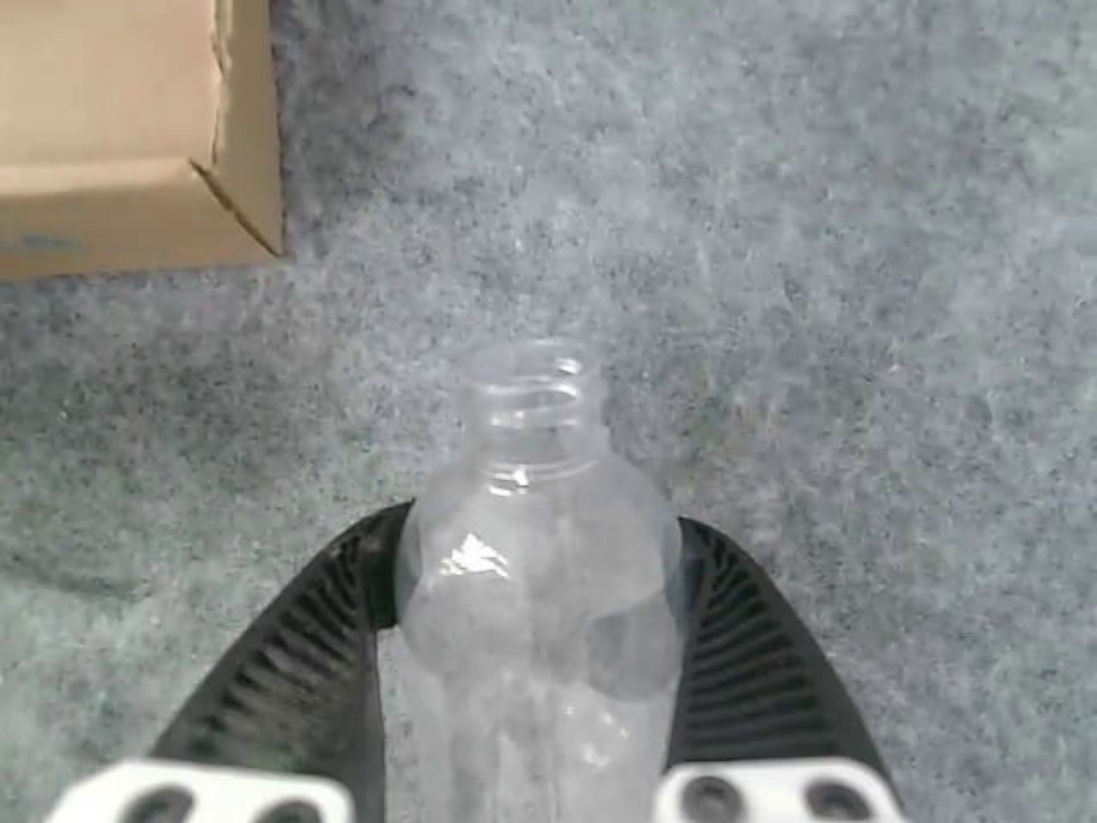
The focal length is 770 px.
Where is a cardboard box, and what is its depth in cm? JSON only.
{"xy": [139, 110], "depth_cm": 18.8}
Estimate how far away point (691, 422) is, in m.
0.197
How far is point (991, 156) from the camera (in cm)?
21.3
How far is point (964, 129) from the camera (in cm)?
21.3
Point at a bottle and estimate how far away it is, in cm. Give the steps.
Location: (542, 609)
Edge pixels: (396, 581), (681, 581)
Size in pixels = 681 − 396 = 285 px
Real size ≈ 4.6 cm
Depth = focal length × real size ÷ size in pixels = 770 × 4.6 ÷ 285 = 12.4 cm
